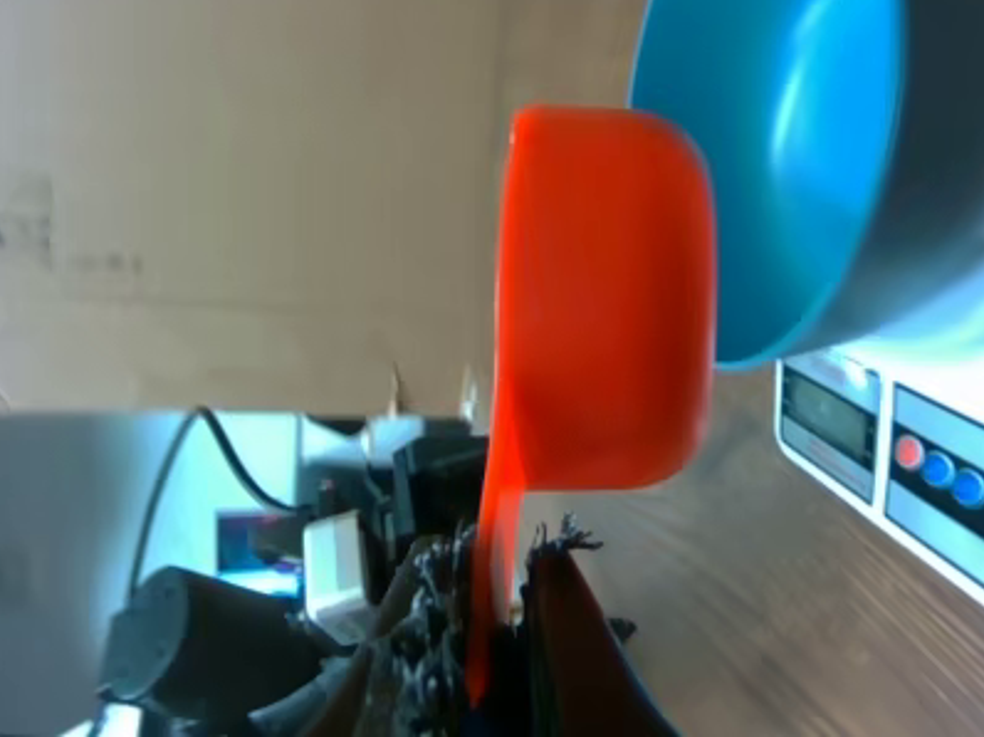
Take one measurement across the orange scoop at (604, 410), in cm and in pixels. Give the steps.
Real size ~ 2.6 cm
Opposite edges: (493, 401), (703, 418)
Apparent size = sqrt((703 - 493)**2 + (418 - 401)**2) = 211 px
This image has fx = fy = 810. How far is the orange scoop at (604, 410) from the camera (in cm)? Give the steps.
Distance from the camera = focal length * real size / apparent size = 810 * 2.6 / 211 = 10.0 cm
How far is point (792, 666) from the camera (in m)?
0.385
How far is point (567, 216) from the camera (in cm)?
9.5
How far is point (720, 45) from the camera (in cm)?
32.7
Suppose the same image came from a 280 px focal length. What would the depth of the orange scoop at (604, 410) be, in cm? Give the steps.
Distance from the camera = focal length * real size / apparent size = 280 * 2.6 / 211 = 3.5 cm
